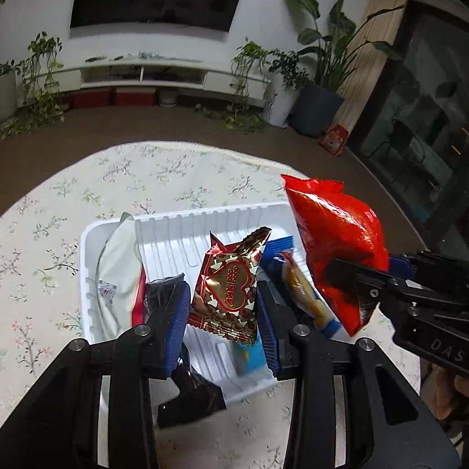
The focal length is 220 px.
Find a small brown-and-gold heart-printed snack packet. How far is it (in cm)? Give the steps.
Location: (224, 295)
Opposite edges: (198, 278), (255, 286)
Size in the image = √((255 - 198)² + (286 - 278)²) = 58 px
Actual size ≈ 3.1 cm
Depth = focal length · actual size / size in the image = 220 · 3.1 / 58 = 11.8 cm
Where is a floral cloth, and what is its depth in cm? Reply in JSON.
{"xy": [40, 305], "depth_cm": 16.5}
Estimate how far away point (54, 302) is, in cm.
17.3
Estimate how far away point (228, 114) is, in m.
1.814
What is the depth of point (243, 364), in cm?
18.2
